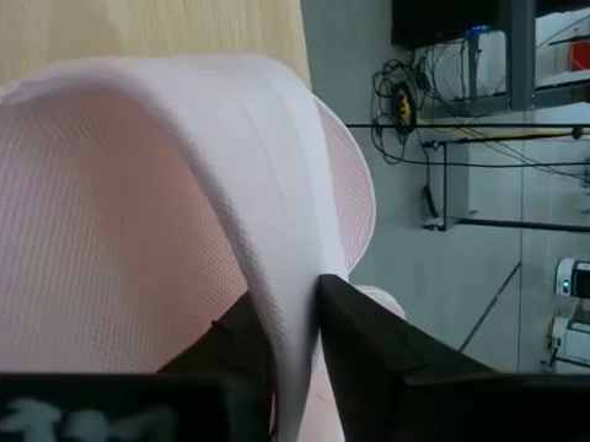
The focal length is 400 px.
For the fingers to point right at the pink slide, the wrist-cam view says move up.
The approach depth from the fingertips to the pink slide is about 1.9 cm.
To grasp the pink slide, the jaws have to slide left.
